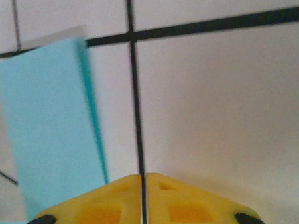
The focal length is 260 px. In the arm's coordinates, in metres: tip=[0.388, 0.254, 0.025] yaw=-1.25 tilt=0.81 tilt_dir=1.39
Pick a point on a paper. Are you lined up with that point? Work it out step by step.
Paper: pixel (48, 121)
Spot straight below the gripper: (162, 177)
Offset right in the image ≈ -0.085 m
Offset up in the image ≈ 0.011 m
Image right, in the arm's axes = (cos(yaw), sin(yaw)) = (cos(-1.25), sin(-1.25)) = (0.315, -0.949)
Image up, in the arm's axes = (-sin(yaw), cos(yaw)) = (0.949, 0.315)
Move = offset right · image right + offset up · image up = -0.085 · (0.315, -0.949) + 0.011 · (0.949, 0.315) = (-0.016, 0.084) m
New position = tip + move = (0.388, 0.254) + (-0.016, 0.084) = (0.372, 0.338) m
Distance to move = √((-0.016)² + 0.084²) = 0.086 m
Lined up (within 0.02 m)? 0.086 ≥ 0.02, so no
